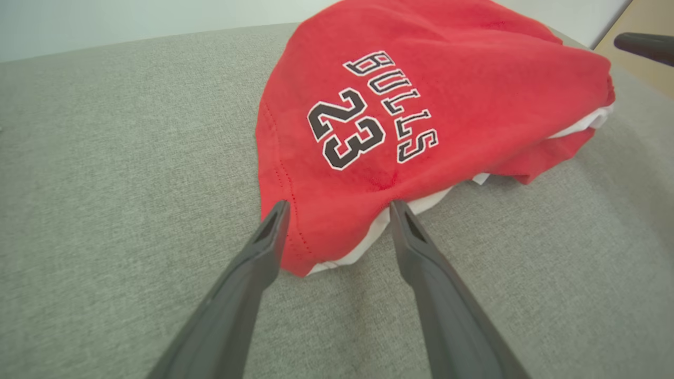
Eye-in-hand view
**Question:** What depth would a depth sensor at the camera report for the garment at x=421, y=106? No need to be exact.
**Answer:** 13 cm

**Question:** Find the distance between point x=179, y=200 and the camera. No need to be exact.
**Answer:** 14 cm

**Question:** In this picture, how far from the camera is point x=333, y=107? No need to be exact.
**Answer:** 13 cm

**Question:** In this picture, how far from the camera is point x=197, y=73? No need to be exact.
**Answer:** 21 cm

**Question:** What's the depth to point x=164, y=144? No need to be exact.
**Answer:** 16 cm

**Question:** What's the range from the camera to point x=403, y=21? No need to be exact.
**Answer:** 14 cm

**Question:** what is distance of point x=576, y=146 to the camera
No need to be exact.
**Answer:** 18 cm

